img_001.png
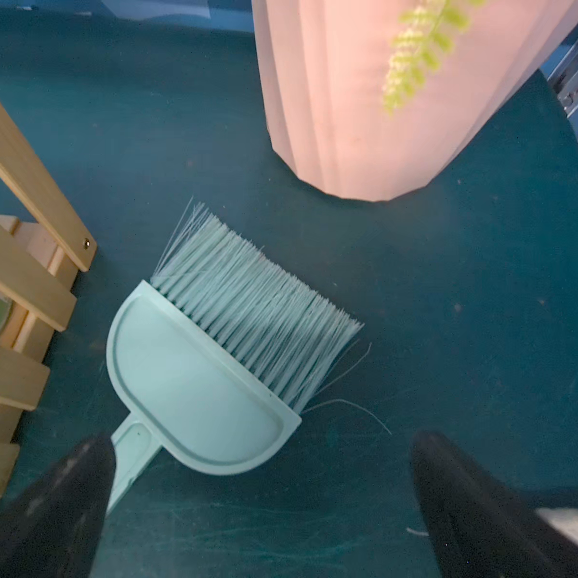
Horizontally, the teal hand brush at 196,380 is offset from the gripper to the left.
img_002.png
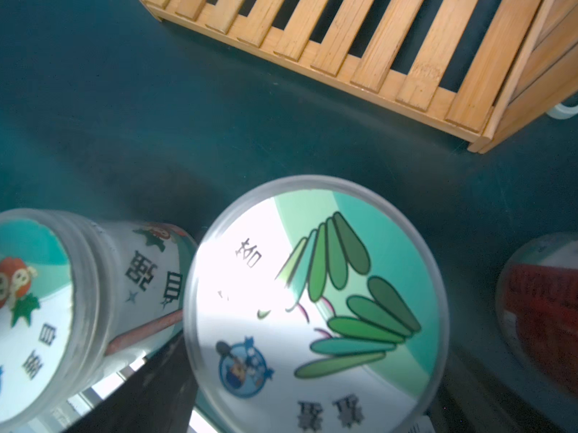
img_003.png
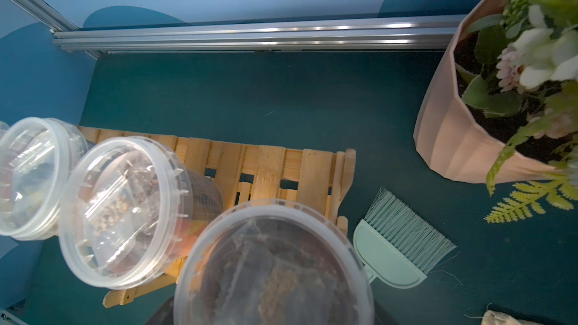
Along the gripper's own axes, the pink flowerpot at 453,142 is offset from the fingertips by 22.4 centimeters right, 1.0 centimeters up and 19.6 centimeters forward.
